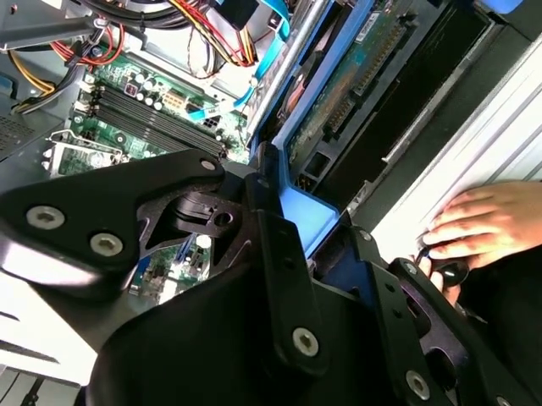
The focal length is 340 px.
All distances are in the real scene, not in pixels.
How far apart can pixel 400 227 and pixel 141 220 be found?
1.367 ft

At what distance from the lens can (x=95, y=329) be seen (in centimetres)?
6.3

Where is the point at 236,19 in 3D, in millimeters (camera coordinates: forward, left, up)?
(136, 14, 74)

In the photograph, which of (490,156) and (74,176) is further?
(490,156)

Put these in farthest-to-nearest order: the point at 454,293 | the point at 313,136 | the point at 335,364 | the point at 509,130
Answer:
the point at 454,293 > the point at 509,130 > the point at 313,136 > the point at 335,364

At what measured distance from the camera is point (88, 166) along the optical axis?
368 millimetres

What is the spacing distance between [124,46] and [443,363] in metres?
0.347

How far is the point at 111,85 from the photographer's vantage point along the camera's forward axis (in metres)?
0.325

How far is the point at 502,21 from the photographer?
6.60 inches

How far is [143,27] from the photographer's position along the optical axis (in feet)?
0.867

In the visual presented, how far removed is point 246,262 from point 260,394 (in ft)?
0.117

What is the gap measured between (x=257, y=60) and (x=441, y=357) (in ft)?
0.914

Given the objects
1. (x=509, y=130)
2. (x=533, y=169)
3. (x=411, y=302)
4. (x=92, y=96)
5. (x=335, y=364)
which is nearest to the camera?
(x=335, y=364)

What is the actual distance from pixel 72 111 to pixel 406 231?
0.422 metres

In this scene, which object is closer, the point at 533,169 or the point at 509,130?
the point at 509,130

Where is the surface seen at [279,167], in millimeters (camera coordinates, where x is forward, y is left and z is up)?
(144, -4, 15)

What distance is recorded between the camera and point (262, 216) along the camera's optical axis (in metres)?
0.095

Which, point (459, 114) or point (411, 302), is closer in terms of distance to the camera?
point (411, 302)

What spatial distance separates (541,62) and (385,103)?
338mm

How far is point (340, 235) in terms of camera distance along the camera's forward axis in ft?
0.426

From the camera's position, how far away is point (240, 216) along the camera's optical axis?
0.114 metres

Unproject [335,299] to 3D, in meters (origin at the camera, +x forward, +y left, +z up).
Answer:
(0.090, -0.018, -0.026)

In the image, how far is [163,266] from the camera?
445mm
